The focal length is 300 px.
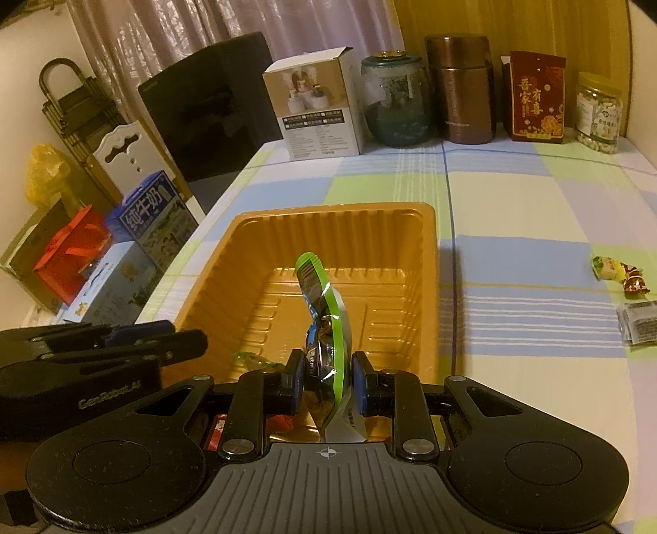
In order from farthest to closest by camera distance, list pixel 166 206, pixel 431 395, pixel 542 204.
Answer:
1. pixel 166 206
2. pixel 542 204
3. pixel 431 395

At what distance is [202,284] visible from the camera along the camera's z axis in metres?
0.27

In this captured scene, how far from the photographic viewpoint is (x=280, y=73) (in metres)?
0.41

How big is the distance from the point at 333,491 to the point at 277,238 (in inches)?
11.93

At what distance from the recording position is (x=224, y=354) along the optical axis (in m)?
0.28

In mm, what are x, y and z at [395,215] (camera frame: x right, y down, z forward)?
(64, -65, 281)

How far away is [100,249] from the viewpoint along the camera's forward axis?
0.82 m

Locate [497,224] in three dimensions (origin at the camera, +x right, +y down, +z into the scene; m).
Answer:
(0.198, -0.071, 0.315)

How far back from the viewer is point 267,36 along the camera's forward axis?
108.6cm

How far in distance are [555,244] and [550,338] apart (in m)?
0.13

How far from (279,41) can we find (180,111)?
2.601ft

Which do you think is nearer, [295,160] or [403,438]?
[403,438]

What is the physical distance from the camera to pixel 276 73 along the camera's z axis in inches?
16.05

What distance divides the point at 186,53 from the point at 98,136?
2.779 feet

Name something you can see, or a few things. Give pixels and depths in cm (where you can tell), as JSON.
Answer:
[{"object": "green-edged dark snack packet", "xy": [325, 324], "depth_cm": 13.9}, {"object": "dark sachet", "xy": [641, 322]}, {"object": "orange plastic tray", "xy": [328, 224], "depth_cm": 30.5}]

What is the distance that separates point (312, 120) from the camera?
0.47 m

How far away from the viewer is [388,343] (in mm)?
259

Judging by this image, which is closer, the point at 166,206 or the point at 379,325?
the point at 379,325
